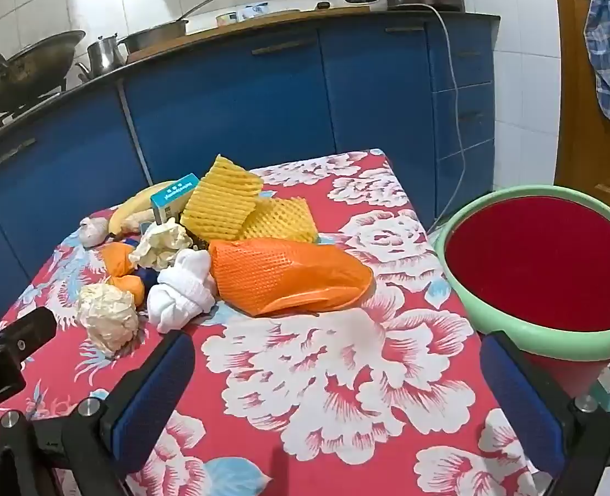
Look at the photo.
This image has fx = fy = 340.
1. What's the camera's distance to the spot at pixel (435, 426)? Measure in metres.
Roughly 0.154 m
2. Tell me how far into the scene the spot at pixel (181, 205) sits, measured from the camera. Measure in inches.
Roughly 12.1 in
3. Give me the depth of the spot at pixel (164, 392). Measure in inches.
Roughly 3.6 in
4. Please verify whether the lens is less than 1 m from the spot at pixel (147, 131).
Yes
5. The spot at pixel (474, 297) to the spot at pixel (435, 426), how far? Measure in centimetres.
Roughly 11.7 cm
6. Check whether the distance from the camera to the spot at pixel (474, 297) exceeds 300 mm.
No
